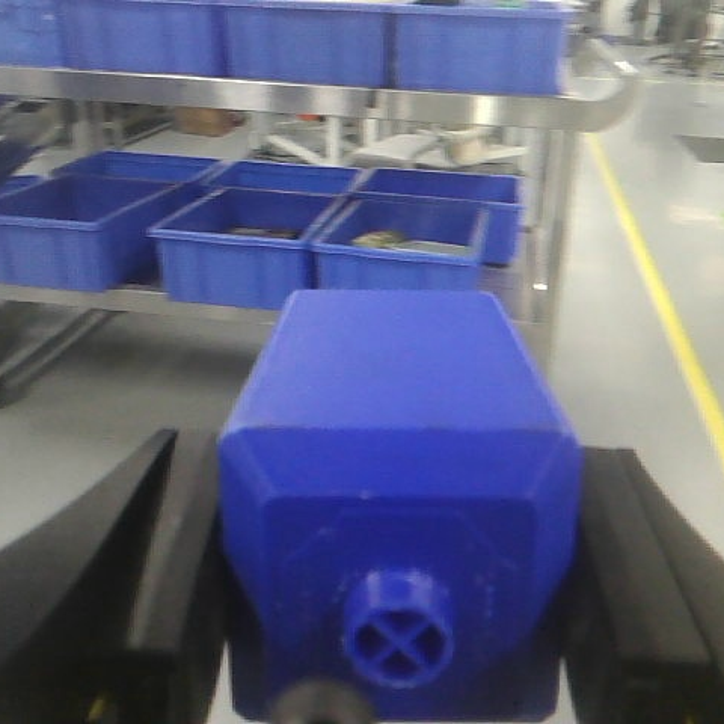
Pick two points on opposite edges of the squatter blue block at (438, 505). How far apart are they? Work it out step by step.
Real size ≈ 4.3 cm
Edges: (220, 505), (578, 505)
Apparent size = 578 − 220 = 358 px
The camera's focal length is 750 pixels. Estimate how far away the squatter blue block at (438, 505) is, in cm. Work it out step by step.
Depth = focal length × real size ÷ apparent size = 750 × 4.3 ÷ 358 = 9.0 cm
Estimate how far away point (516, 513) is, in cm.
8.4
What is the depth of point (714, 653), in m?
0.07
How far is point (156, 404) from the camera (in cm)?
195.2
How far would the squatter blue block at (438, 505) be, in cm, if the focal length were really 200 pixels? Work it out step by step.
Depth = focal length × real size ÷ apparent size = 200 × 4.3 ÷ 358 = 2.4 cm
